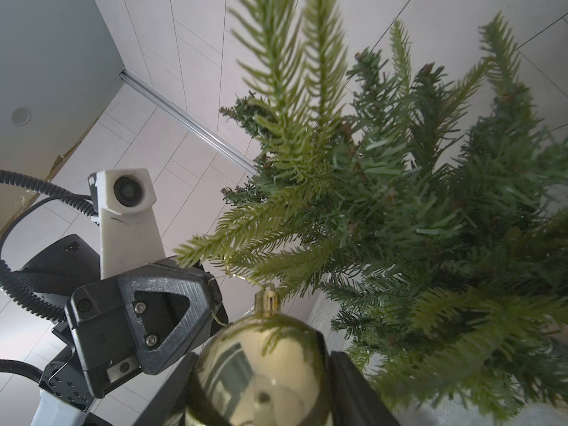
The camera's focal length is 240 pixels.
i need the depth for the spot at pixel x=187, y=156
approx. 839 mm

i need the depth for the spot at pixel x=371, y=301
approx. 250 mm

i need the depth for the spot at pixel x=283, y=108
approx. 93 mm

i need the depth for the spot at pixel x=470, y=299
approx. 133 mm

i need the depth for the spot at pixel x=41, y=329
approx. 642 mm

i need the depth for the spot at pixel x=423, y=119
approx. 185 mm

